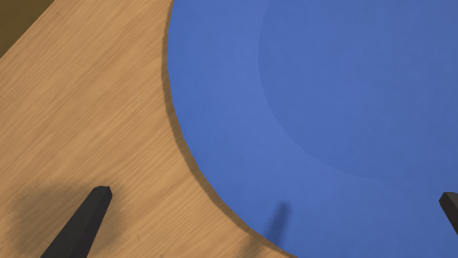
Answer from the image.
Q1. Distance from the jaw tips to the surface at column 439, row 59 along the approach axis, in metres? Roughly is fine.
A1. 0.10

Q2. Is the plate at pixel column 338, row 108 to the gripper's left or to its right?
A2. right

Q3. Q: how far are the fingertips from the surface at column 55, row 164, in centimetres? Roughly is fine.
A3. 19

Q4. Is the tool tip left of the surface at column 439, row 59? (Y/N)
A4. Y

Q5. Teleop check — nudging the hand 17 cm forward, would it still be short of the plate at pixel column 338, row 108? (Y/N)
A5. N

